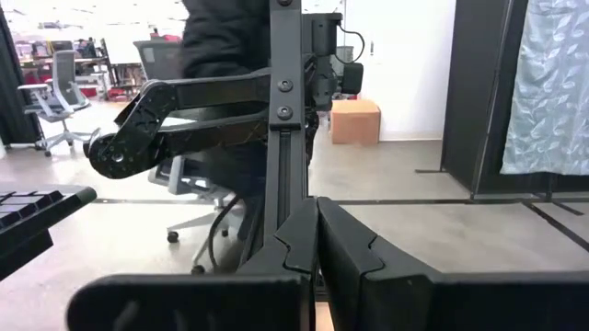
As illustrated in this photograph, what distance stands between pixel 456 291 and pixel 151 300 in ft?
0.115

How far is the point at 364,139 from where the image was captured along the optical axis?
325.3 centimetres

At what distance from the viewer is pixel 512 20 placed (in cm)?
160.5

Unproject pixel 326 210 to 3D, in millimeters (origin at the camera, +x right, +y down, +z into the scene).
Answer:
(10, 13, 92)

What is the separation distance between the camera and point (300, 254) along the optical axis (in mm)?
65

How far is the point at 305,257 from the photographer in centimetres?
6.4

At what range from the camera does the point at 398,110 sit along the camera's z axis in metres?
3.214

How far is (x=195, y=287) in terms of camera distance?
1.34 inches

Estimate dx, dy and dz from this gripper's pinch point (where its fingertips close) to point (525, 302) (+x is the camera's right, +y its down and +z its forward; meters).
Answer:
(0.016, -0.003, -0.075)

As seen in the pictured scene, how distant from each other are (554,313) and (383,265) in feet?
0.094

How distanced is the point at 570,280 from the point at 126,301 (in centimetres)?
5.1

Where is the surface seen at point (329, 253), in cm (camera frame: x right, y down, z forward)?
(1.0, 2.4, 8.3)

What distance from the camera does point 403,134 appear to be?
3.280 meters

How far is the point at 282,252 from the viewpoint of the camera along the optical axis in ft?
0.216

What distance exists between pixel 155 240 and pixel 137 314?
1.816 m

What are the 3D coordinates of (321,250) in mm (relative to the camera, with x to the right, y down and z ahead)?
(8, 26, 91)

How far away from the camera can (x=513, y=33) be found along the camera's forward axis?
1.626 m

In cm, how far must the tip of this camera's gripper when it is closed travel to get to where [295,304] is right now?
7.6

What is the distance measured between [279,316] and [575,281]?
3.4 cm

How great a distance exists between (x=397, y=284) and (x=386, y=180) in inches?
94.51

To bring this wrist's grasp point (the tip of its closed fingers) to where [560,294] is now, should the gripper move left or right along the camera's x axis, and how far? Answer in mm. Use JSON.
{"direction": "right", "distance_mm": 20}
